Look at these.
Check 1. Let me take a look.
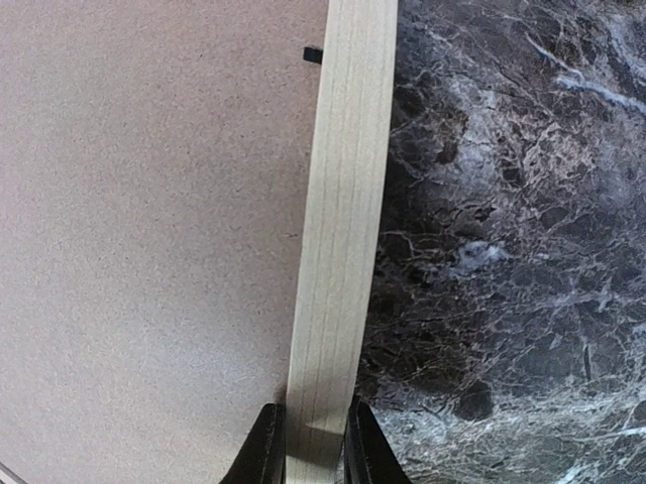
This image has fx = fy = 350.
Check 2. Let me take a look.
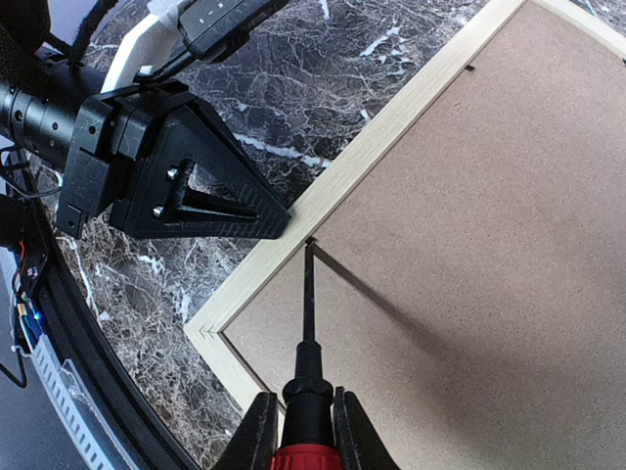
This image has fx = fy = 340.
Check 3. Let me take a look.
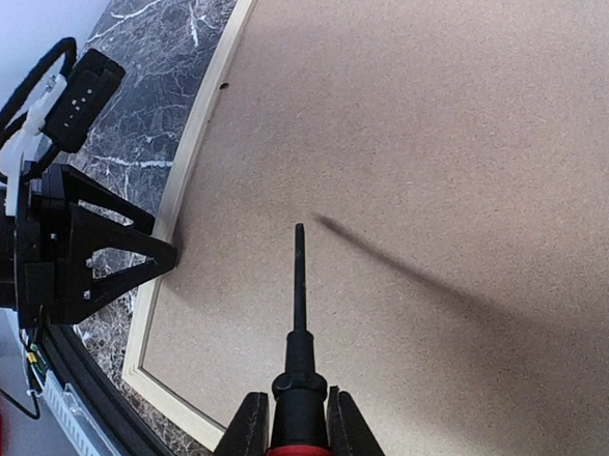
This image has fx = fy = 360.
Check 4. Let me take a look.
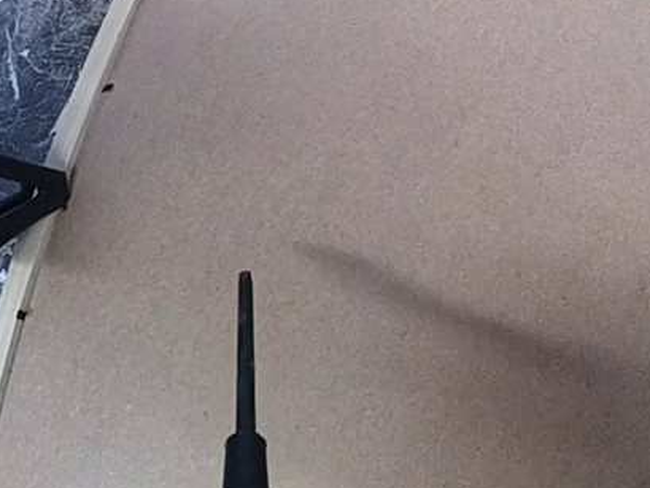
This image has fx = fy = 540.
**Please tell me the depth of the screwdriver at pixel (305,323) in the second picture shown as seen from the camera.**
120 mm

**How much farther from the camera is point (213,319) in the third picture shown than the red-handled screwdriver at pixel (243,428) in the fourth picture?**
95 mm

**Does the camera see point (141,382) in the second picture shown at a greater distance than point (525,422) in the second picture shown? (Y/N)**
Y

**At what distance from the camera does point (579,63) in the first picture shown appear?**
88 mm

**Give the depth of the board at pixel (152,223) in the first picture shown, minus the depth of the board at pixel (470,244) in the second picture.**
-59 mm

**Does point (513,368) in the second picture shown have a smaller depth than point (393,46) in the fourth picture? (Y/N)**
Y

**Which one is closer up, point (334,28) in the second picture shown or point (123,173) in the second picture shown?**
point (123,173) in the second picture shown

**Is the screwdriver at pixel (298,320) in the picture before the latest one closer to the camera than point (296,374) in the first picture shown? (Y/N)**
N

